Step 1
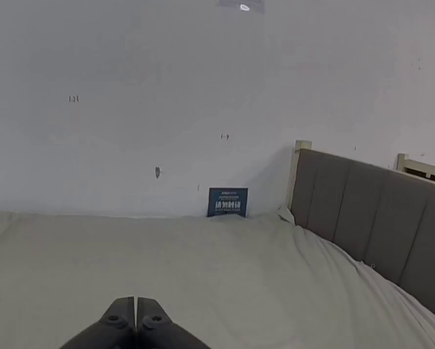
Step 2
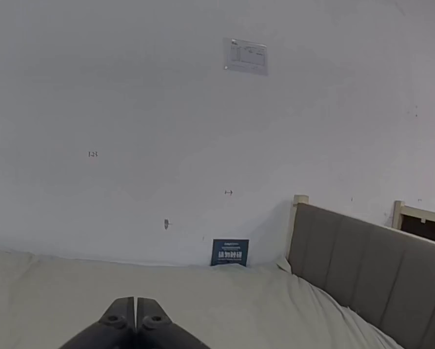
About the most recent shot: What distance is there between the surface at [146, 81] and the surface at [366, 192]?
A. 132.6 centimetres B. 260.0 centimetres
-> A
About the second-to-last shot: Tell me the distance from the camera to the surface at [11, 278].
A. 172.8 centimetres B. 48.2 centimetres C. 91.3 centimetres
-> B
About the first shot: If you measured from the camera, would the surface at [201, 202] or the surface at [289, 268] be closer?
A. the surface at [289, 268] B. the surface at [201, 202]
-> A
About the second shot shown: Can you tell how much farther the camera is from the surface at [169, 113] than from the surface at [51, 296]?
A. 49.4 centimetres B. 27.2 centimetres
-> A
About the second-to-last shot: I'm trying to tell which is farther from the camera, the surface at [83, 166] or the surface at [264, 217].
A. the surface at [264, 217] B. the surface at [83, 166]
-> A
